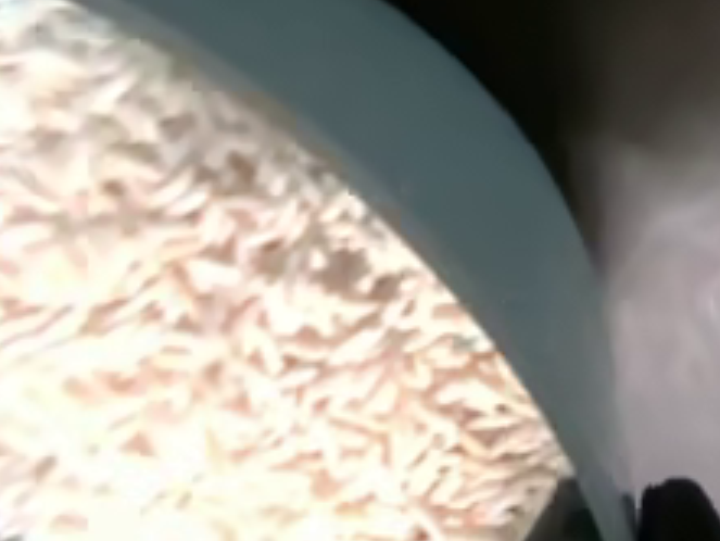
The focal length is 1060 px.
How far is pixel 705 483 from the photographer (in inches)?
5.51

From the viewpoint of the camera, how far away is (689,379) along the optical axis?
5.21 inches

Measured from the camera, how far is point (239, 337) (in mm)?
136

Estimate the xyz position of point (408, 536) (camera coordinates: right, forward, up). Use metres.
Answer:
(0.007, 0.141, -0.034)

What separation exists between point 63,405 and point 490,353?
57 mm

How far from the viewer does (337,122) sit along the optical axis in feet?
0.28

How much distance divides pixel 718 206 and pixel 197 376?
0.221 ft

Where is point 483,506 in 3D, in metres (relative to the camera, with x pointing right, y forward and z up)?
(0.016, 0.135, -0.029)

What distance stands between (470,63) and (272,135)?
0.078ft

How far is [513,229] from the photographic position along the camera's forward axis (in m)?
0.10

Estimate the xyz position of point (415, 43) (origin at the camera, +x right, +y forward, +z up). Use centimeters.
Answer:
(0.6, 11.3, 2.4)

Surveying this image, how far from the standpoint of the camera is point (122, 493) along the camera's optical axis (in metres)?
0.15

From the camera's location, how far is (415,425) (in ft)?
0.44

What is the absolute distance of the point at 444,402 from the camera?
0.13m

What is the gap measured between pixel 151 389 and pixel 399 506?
0.03 metres

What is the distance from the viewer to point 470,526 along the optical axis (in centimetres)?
13.7

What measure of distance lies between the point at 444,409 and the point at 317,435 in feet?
0.06

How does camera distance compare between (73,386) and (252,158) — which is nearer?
(252,158)

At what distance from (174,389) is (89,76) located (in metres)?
0.04
